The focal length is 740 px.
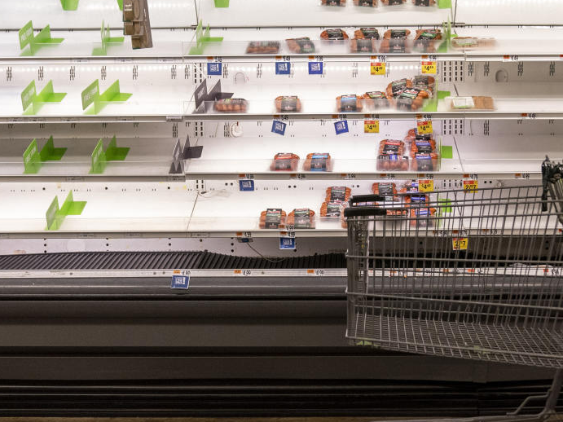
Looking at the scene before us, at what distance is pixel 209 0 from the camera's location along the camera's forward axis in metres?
3.71

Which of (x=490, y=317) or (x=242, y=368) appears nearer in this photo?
(x=490, y=317)

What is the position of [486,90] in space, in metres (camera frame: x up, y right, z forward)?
(0.61, 1.04, 3.69)

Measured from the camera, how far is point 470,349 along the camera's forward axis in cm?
232

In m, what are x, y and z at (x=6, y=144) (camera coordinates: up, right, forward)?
(0.33, -1.38, 3.84)

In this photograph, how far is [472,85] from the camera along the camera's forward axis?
3.70 m

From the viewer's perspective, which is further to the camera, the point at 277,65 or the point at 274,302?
the point at 277,65

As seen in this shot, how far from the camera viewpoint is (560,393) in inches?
126

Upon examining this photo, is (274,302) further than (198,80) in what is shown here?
No

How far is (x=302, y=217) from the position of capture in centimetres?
353

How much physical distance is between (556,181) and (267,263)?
1.47 meters

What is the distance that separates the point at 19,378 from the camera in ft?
11.2

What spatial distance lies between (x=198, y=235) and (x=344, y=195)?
2.54 feet

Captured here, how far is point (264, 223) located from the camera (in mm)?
3522

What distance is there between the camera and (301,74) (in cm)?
379

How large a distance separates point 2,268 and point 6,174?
0.44 metres

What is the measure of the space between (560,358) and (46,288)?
2154 mm

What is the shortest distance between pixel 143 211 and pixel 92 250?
35cm

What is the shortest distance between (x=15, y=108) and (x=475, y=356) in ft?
8.13

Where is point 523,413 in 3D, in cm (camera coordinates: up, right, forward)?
(-91, 108, 322)

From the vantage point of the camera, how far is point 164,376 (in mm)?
3341
